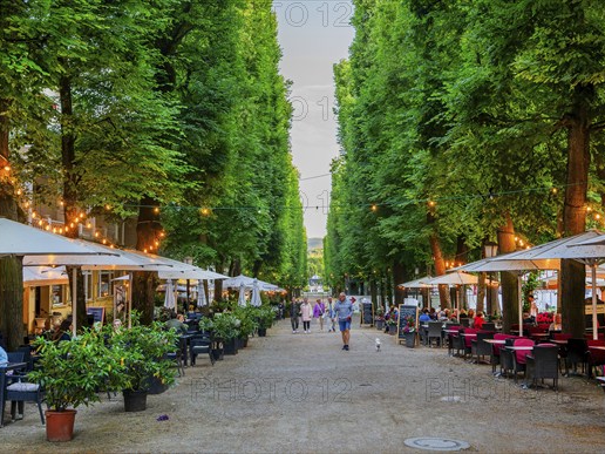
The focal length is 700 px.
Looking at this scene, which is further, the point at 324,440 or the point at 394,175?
the point at 394,175

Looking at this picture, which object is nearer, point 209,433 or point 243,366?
point 209,433

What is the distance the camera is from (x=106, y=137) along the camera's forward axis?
19309mm

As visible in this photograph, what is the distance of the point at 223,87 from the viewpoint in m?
24.6

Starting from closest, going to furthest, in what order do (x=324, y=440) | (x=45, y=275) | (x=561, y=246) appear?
(x=324, y=440), (x=561, y=246), (x=45, y=275)

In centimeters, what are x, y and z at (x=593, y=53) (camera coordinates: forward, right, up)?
(1530, 637, 379)

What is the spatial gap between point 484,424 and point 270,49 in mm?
40824

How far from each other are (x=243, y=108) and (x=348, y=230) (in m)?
23.2

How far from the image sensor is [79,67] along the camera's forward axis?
1695cm

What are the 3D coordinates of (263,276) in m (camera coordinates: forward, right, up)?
(73.15, -4.10, -5.14)

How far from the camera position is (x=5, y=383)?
10.7 metres

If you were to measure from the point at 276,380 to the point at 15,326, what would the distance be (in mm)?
5854

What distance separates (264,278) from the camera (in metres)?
73.7

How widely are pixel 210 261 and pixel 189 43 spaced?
13.5m

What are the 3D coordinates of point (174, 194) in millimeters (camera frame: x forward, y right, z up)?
(22286, -4077, 1043)

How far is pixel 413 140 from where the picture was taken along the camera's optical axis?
26.5 m

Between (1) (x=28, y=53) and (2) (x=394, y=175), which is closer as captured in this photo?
(1) (x=28, y=53)

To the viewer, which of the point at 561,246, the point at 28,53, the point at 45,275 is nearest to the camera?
the point at 28,53

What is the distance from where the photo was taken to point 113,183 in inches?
787

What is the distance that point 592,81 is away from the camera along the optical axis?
15094 mm

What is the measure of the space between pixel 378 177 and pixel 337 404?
24678mm

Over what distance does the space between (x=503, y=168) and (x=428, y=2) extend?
17.1 feet

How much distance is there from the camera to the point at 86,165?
19.6 m
